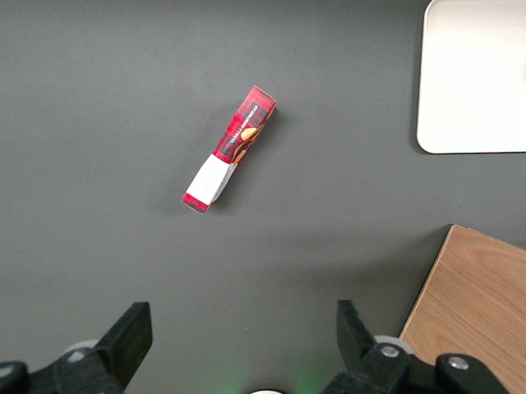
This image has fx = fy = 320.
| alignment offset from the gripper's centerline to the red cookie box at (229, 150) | 3.9 centimeters to the left and 7.5 centimeters up |
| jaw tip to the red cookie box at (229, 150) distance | 34.3 centimeters |
